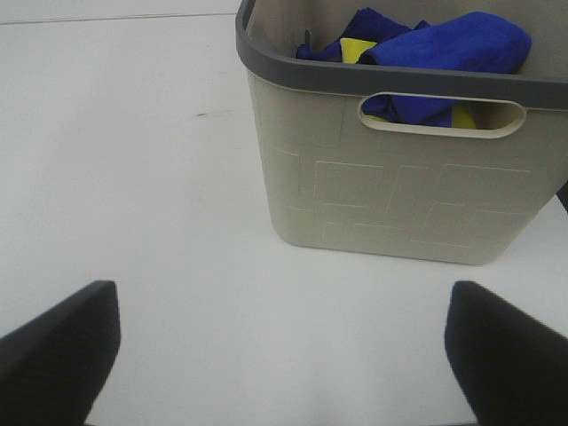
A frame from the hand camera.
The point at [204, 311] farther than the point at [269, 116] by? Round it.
9 centimetres.
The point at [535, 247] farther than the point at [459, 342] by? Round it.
30 centimetres.
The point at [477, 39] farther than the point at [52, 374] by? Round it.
32 centimetres.
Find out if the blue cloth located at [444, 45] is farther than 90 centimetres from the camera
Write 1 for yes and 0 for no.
0
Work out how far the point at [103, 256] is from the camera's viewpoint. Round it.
42 centimetres.
